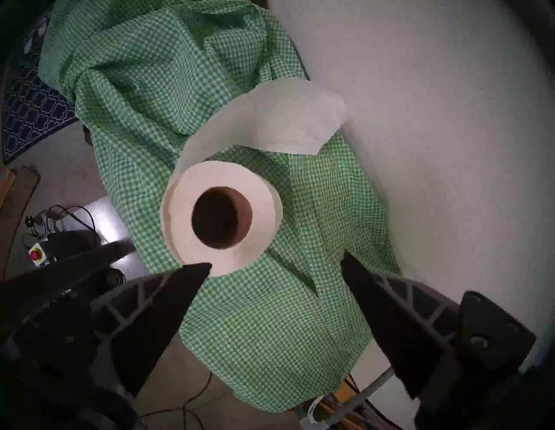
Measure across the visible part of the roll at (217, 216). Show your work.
Physical span: about 8.8 cm
Endpoints: (165, 195), (272, 240)
Apparent span = sqrt((272 - 165)^2 + (240 - 195)^2) = 116 px
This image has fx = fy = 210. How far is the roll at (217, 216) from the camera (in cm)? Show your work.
Depth = focal length * physical span / apparent span = 210 * 8.8 / 116 = 15.9 cm
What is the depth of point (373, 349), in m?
0.691
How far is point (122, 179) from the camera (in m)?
0.213
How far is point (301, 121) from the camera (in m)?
0.225
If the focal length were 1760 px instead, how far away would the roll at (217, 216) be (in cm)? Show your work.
Depth = focal length * physical span / apparent span = 1760 * 8.8 / 116 = 133.5 cm
